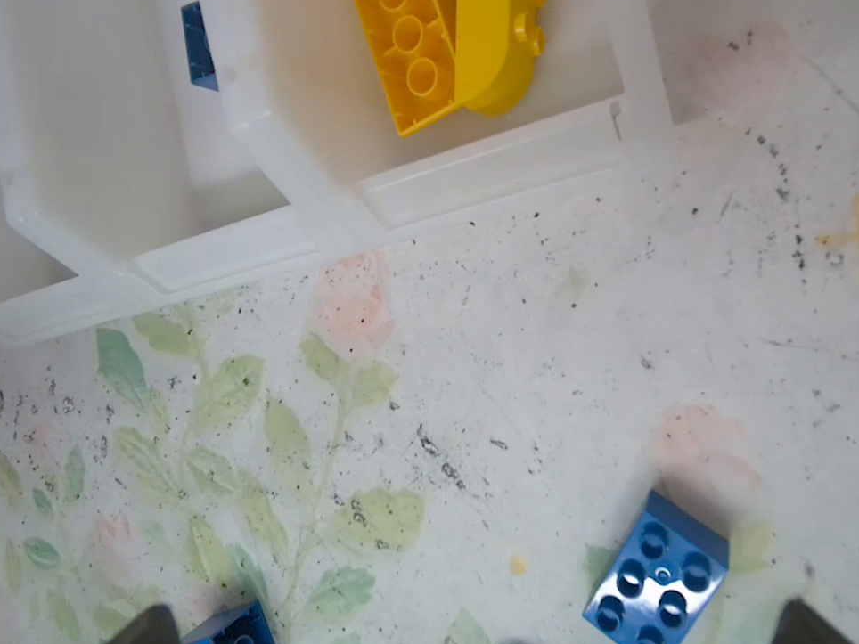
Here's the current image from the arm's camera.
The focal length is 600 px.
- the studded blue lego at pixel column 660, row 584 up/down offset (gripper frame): 9 centimetres down
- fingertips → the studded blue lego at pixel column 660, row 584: 14 centimetres
